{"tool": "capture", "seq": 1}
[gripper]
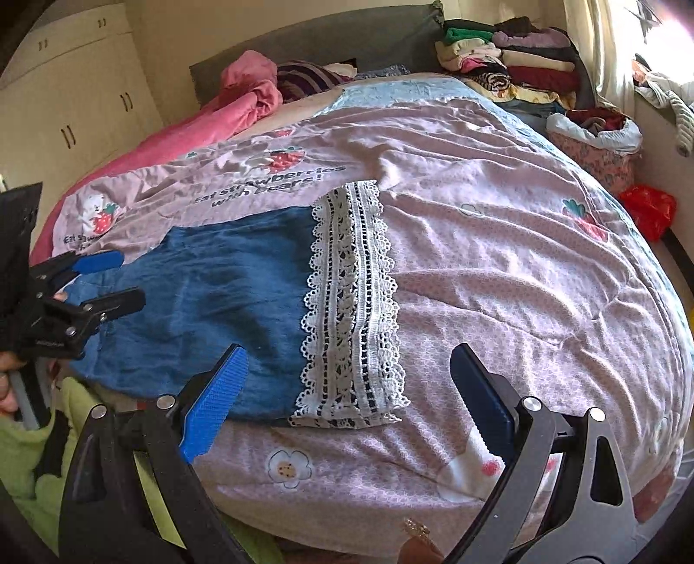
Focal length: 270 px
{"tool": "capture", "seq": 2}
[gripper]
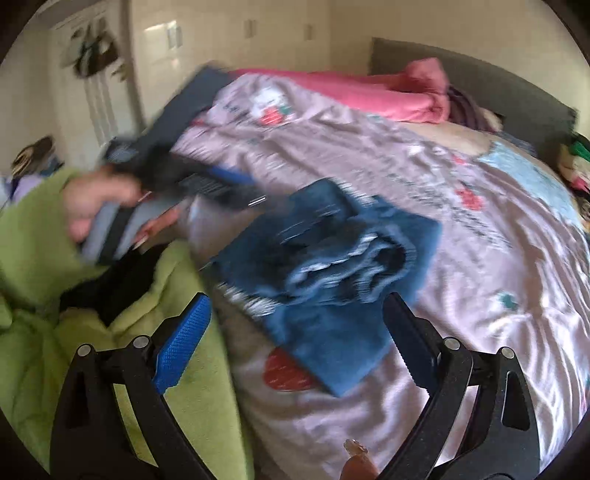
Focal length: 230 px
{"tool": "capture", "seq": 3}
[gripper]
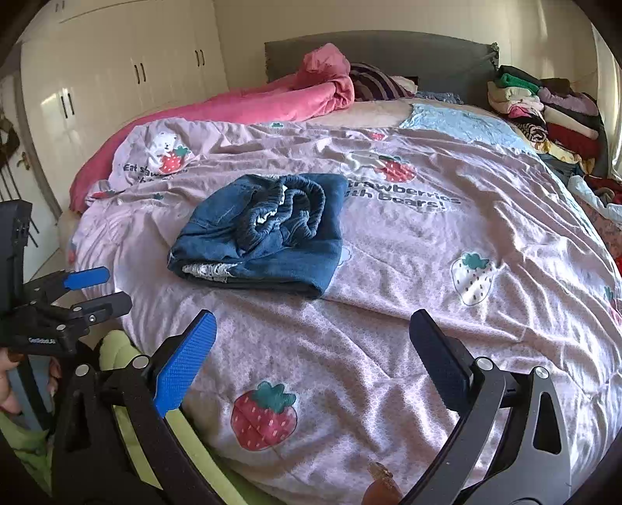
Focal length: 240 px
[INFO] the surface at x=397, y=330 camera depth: 18 cm.
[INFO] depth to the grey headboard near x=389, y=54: 138 cm.
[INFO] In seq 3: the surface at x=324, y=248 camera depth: 24 cm.
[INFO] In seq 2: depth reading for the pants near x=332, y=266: 18 cm.
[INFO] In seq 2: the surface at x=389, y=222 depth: 25 cm.
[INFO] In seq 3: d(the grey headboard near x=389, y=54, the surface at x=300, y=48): 81 cm.
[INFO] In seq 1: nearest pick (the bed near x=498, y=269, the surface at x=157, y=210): The bed near x=498, y=269.
